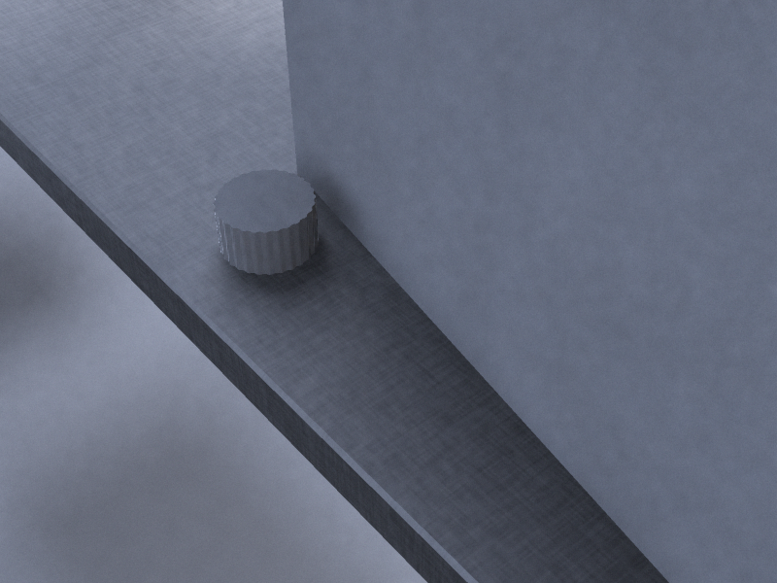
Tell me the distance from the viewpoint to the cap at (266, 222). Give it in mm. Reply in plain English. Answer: The picture puts the cap at (266, 222) at a depth of 499 mm.
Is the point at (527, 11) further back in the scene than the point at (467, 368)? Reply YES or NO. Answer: NO
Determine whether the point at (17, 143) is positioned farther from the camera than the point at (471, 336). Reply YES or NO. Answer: YES
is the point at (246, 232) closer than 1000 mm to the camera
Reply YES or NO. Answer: YES
